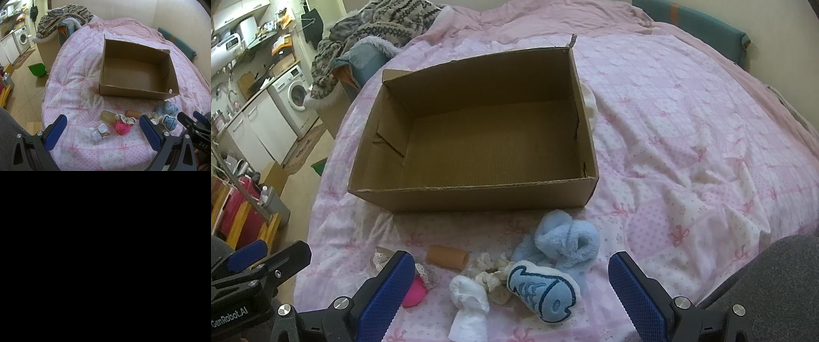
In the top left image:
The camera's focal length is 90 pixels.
From the camera, how far is the cardboard box near (137, 72)? Answer: 0.356 metres
Camera distance of the point at (163, 34)? Answer: 1.079 metres
Distance from the translucent yellowish block near (108, 116) to the point at (63, 113)? Answer: 0.143 metres
